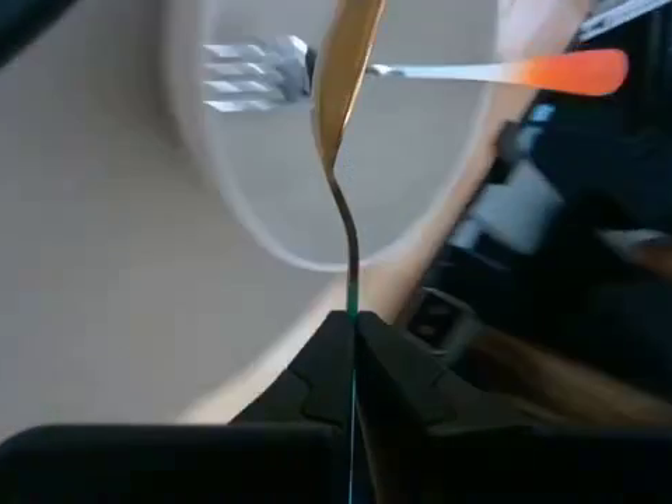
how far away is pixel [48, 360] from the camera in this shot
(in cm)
18.0 cm.
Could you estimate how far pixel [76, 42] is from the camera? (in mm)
151 mm.
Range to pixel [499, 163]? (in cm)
40.1 cm.
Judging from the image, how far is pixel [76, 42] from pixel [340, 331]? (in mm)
139 mm.
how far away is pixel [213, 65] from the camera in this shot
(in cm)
17.7 cm.
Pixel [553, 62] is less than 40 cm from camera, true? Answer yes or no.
Yes.
